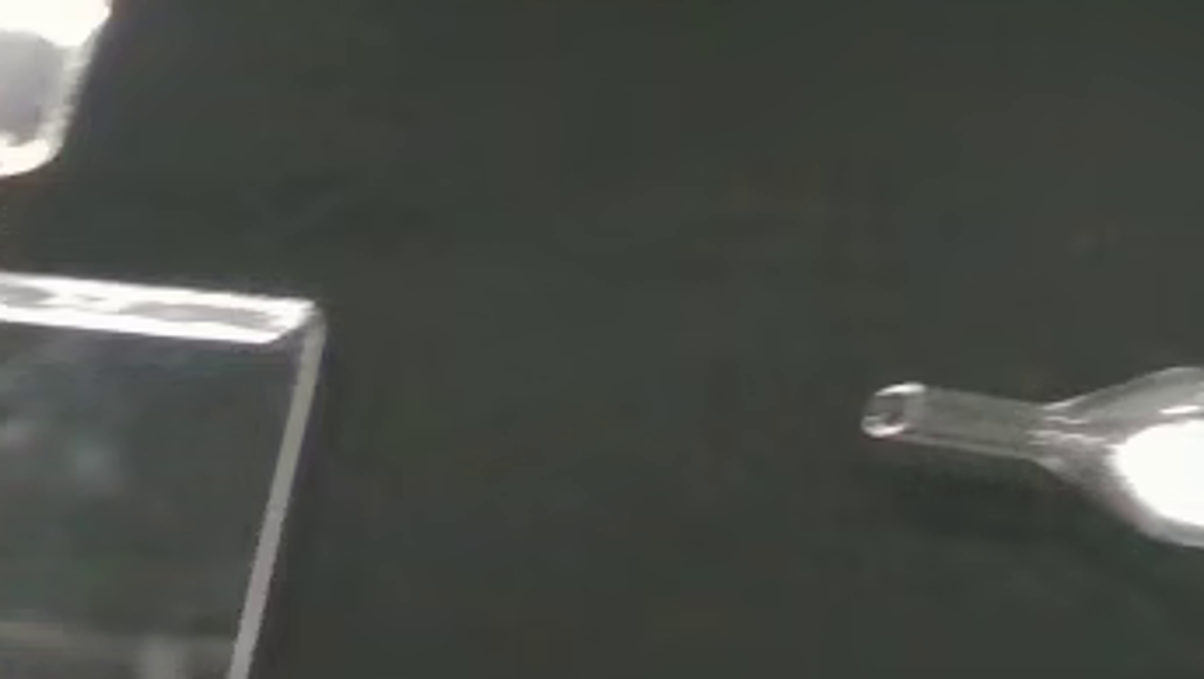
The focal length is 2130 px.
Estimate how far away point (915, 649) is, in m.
0.42
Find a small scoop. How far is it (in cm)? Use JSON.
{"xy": [1160, 456], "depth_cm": 43.6}
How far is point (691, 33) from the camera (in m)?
0.51
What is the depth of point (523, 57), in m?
0.50
